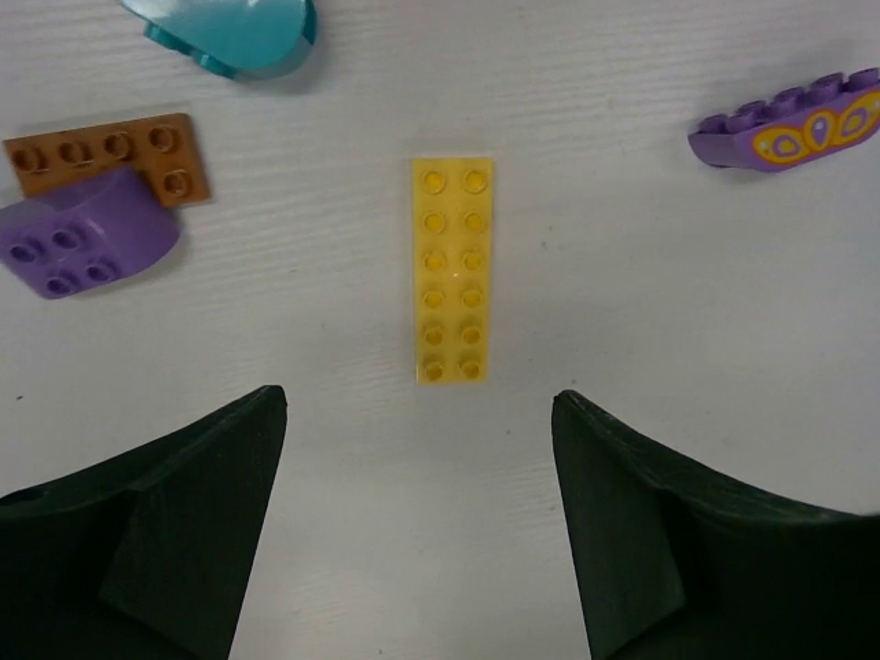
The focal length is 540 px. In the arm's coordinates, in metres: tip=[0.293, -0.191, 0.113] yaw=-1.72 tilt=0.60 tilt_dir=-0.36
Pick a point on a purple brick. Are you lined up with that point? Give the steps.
Purple brick: pixel (87, 234)
Where the gripper would land if lowered vertically: (392, 317)
Gap right in the picture ≈ -0.105 m
Gap up in the picture ≈ 0.040 m
Picture right, in the arm's axes = (cos(yaw), sin(yaw)) = (cos(-1.72), sin(-1.72)) = (-0.149, -0.989)
Picture up, in the arm's axes = (-sin(yaw), cos(yaw)) = (0.989, -0.149)
Move = gap right · picture right + gap up · picture up = -0.105 · (-0.149, -0.989) + 0.040 · (0.989, -0.149) = (0.055, 0.098) m
Target = tip + move = (0.293, -0.191) + (0.055, 0.098) = (0.348, -0.093) m
Length of the move = √(0.055² + 0.098²) = 0.112 m
Lined up (within 0.02 m)? 0.112 ≥ 0.02, so no
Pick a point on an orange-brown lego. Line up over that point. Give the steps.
Orange-brown lego: pixel (157, 145)
Where the gripper would land if lowered vertically: (392, 317)
Gap right in the picture ≈ -0.084 m
Gap up in the picture ≈ 0.070 m
Picture right, in the arm's axes = (cos(yaw), sin(yaw)) = (cos(-1.72), sin(-1.72)) = (-0.149, -0.989)
Picture up, in the arm's axes = (-sin(yaw), cos(yaw)) = (0.989, -0.149)
Move = gap right · picture right + gap up · picture up = -0.084 · (-0.149, -0.989) + 0.070 · (0.989, -0.149) = (0.082, 0.073) m
Target = tip + move = (0.293, -0.191) + (0.082, 0.073) = (0.375, -0.118) m
Length of the move = √(0.082² + 0.073²) = 0.110 m
Lined up before moving (within 0.02 m)? 0.110 ≥ 0.02, so no
